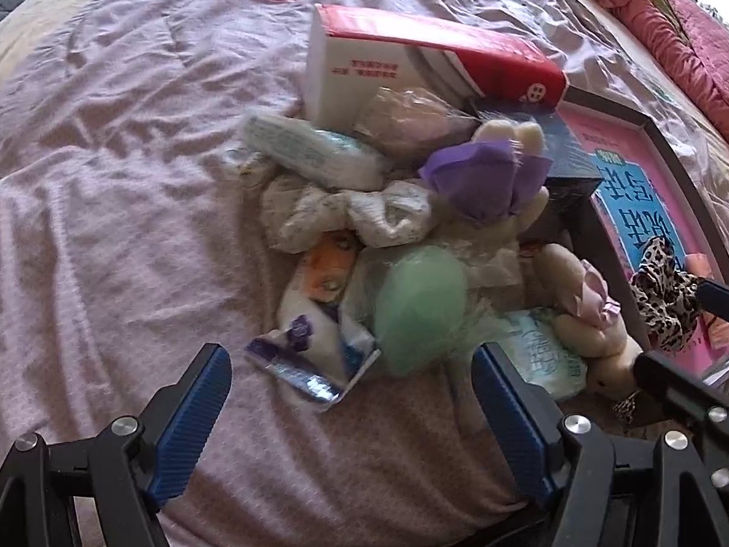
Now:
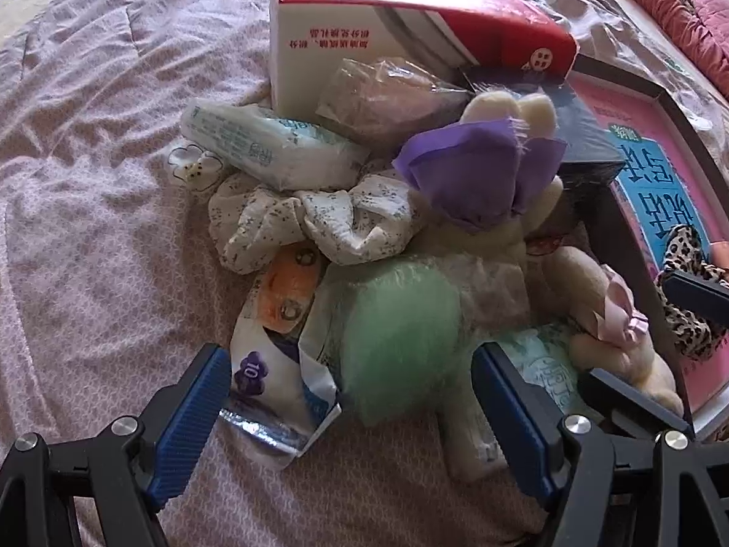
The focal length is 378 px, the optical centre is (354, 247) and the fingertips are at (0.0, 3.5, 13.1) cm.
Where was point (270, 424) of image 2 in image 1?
[311, 376]
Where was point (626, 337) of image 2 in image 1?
[601, 318]
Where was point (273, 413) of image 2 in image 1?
[314, 367]
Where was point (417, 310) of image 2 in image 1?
[433, 286]
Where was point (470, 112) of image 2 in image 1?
[480, 134]
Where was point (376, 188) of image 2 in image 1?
[403, 191]
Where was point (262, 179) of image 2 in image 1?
[312, 178]
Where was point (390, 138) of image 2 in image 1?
[412, 153]
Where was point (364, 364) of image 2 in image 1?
[391, 328]
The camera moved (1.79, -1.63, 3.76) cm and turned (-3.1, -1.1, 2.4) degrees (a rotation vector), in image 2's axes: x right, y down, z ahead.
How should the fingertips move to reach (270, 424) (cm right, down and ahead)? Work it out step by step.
In image 1: (311, 376)
Lens distortion: too large to triangulate
Estimated depth ≈ 12.6 cm
Right of the camera ≈ -3.1 cm
Down from the camera ≈ 6.5 cm
Offset = (right, down, depth) − fingertips = (-3.1, 6.5, 12.6) − (0.0, 3.5, 13.1) = (-3.1, 3.0, -0.5) cm
Would closing now pinch that exact spot? no
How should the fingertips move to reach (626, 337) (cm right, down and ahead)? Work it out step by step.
In image 1: (601, 318)
Lens distortion: too large to triangulate
Estimated depth ≈ 12.8 cm
Right of the camera ≈ 11.7 cm
Down from the camera ≈ 3.9 cm
Offset = (right, down, depth) − fingertips = (11.7, 3.9, 12.8) − (0.0, 3.5, 13.1) = (11.7, 0.4, -0.3) cm
Would closing now pinch that exact spot? no
